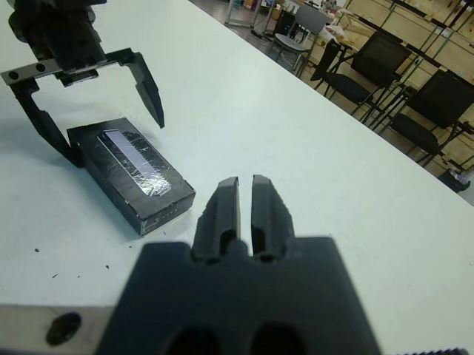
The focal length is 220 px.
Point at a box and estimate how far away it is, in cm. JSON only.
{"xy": [142, 184], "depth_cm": 18.7}
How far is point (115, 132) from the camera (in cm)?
21.4
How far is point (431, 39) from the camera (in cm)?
191.4
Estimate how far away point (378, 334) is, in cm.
20.2
